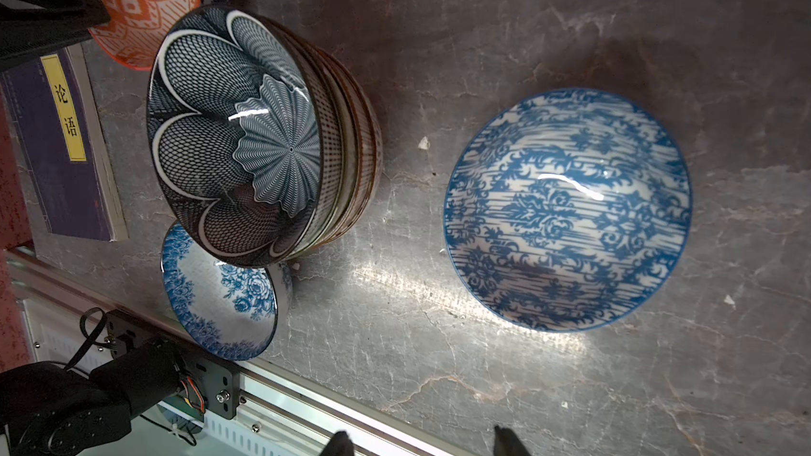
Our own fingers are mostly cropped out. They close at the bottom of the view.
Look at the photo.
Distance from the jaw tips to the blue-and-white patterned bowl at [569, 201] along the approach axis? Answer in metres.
0.140
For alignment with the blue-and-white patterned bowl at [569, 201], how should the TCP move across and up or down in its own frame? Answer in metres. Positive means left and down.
[-0.095, -0.031]
